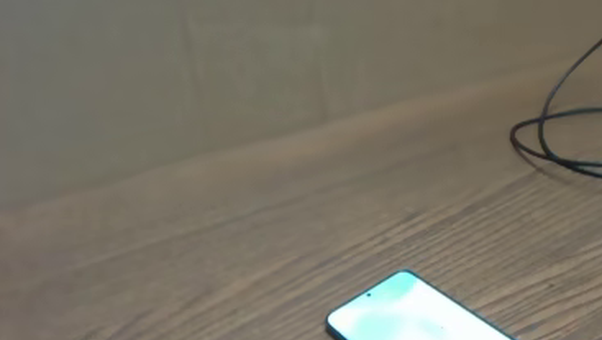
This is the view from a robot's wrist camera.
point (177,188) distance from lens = 57.0cm.
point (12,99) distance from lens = 55.4cm.
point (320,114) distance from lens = 68.1cm.
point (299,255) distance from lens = 42.9cm.
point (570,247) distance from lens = 38.2cm.
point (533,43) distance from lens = 77.1cm.
